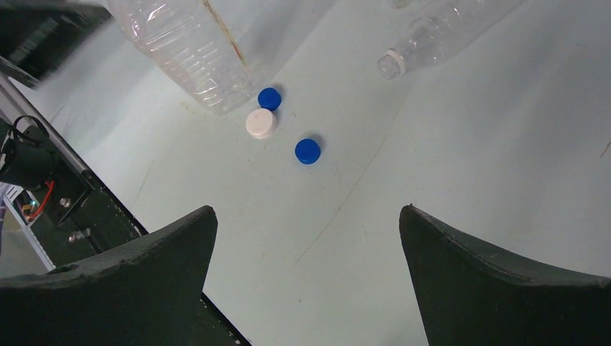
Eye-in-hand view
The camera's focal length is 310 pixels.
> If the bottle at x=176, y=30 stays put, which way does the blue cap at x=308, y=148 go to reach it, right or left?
left
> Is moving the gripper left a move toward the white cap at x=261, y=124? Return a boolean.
true
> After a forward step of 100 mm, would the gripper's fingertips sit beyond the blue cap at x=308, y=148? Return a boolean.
false
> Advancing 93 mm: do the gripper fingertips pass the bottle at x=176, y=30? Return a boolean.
false
